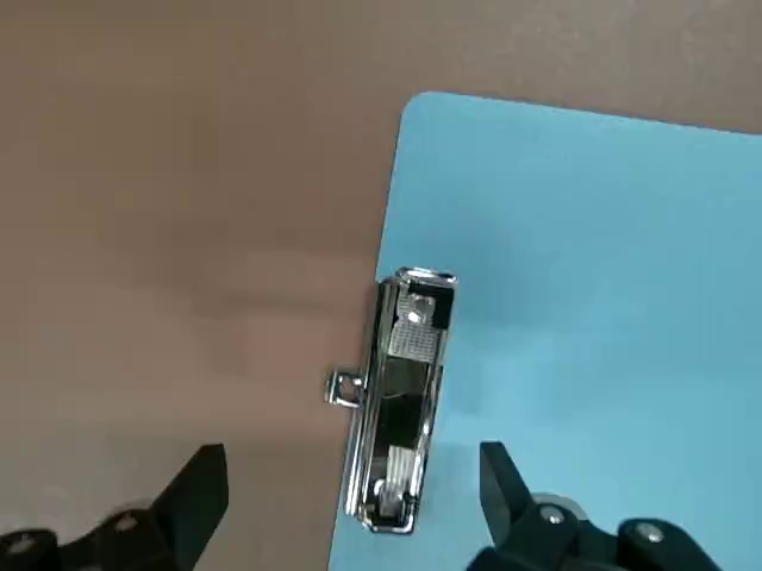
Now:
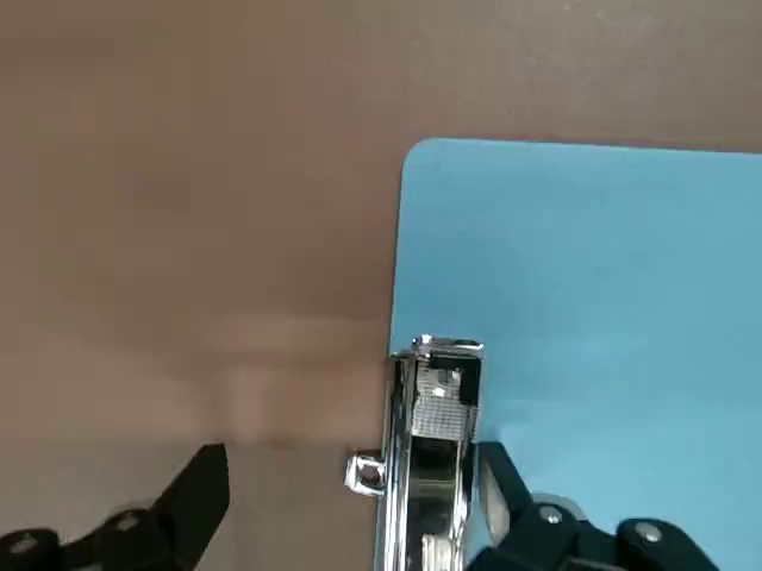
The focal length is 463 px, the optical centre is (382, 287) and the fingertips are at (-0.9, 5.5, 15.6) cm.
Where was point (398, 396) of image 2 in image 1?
[379, 319]
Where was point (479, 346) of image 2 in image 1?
[453, 278]
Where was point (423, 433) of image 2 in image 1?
[398, 353]
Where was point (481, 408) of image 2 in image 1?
[450, 336]
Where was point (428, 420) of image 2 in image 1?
[403, 342]
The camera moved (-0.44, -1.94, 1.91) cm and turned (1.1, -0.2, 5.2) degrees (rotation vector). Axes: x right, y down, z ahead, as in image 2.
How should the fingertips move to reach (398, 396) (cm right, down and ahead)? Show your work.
In image 1: (379, 319)
Lens distortion: small
With the camera's turn undone = (379, 319) rotated by (-1.1, 0.2, -5.2) degrees = (384, 328)
Parallax in y = 328 - 396 = -68 px
Pixels from centre = 328 - 287 = 41 px
Depth = (focal length * move down - pixels from centre * move ahead) / parallax = (463 * (-1.94) - 41 * 1.91) / (-68) = (-898.22 - 78.31) / (-68) = -976.53 / (-68) = 14.4 cm
Right of the camera = (x - centre x) * depth / focal length = (398 - 382) * 14.4 / 463 = 0.5 cm
Down from the camera = (y - centre y) * depth / focal length = (396 - 287) * 14.4 / 463 = 3.4 cm
From the fingertips = (right, down, depth) - fingertips = (0.5, 3.4, 14.4) - (-0.9, 5.5, 15.6) = (1.4, -2.1, -1.2) cm
Would the fingertips close on that exact spot? no
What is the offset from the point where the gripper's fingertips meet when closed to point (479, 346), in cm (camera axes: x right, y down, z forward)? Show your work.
In image 1: (453, 278)
Lens distortion: small
With the camera's turn undone = (453, 278) rotated by (-1.1, 0.2, -5.2) degrees = (454, 280)
Parallax in y = 280 - 346 = -66 px
Pixels from centre = 280 - 287 = -7 px
Depth = (focal length * move down - pixels from centre * move ahead) / parallax = (463 * (-1.94) - (-7) * 1.91) / (-66) = (-898.22 - (-13.37)) / (-66) = -884.85 / (-66) = 13.4 cm
Right of the camera = (x - centre x) * depth / focal length = (479 - 382) * 13.4 / 463 = 2.8 cm
Down from the camera = (y - centre y) * depth / focal length = (346 - 287) * 13.4 / 463 = 1.7 cm
From the fingertips = (right, down, depth) - fingertips = (2.8, 1.7, 13.4) - (-0.9, 5.5, 15.6) = (3.7, -3.8, -2.2) cm
Would the fingertips close on that exact spot? no
